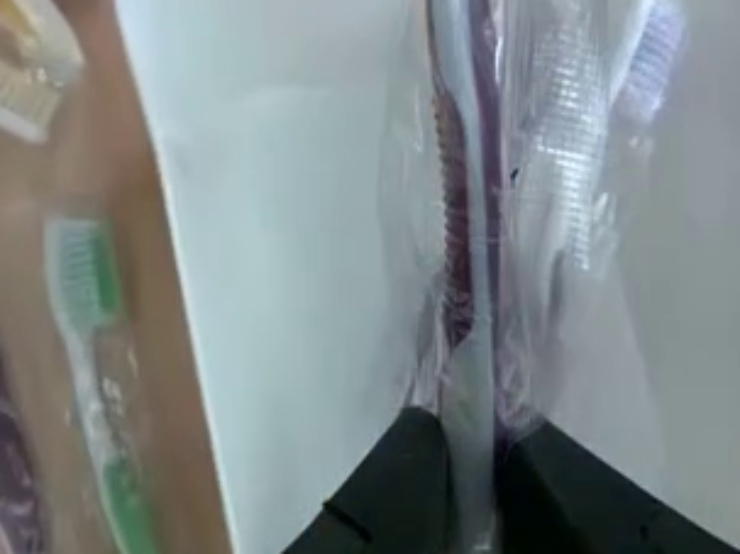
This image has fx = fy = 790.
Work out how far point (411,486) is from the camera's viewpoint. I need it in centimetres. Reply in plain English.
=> In camera coordinates, point (411,486) has a depth of 7.9 cm.
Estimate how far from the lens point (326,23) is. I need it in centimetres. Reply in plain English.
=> In camera coordinates, point (326,23) has a depth of 20.6 cm.
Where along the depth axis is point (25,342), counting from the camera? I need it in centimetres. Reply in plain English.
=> The camera is separated from point (25,342) by 20.9 cm.
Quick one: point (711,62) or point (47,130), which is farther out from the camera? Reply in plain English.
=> Between point (47,130) and point (711,62), the one lying at greater depth is point (47,130).
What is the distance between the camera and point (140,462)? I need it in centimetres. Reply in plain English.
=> The estimated depth of point (140,462) from the camera is 20.8 cm.
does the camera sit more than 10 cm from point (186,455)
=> yes
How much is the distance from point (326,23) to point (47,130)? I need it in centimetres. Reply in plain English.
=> As the crow flies, point (326,23) to point (47,130) is 8.2 cm.
